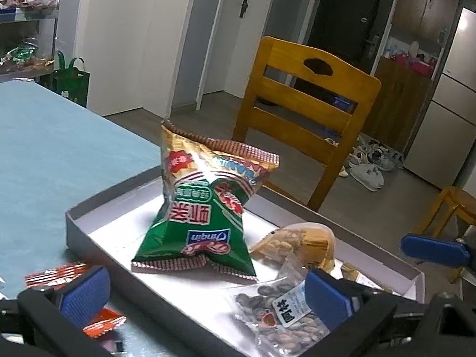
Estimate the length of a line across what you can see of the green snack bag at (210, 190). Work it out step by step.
Physical size ≈ 13.1 cm
Opposite edges: (194, 268), (221, 140)
Size in pixels = √((221 - 194)² + (268 - 140)²) = 131 px
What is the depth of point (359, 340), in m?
0.07
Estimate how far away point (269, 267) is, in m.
0.33
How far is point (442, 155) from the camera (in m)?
3.06
